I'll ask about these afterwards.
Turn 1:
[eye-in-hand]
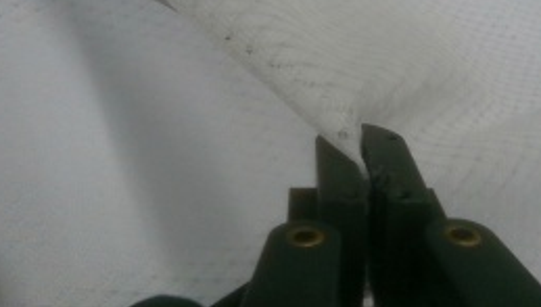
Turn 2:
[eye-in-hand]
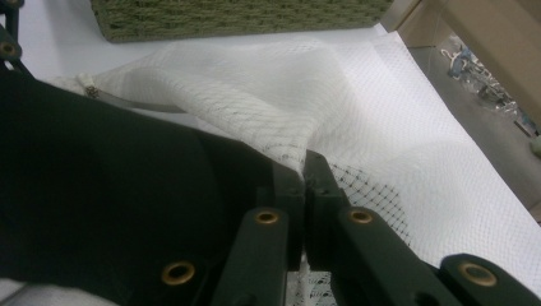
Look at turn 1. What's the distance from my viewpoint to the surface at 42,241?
6.3 inches
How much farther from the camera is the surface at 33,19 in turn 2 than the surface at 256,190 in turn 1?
3.0 inches
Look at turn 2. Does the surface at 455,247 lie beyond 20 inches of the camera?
no
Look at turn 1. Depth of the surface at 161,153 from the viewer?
6.9 inches
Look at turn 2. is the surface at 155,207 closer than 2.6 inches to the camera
no
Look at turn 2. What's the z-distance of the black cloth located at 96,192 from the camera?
5.3 inches
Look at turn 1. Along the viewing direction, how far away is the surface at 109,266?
6.3 inches
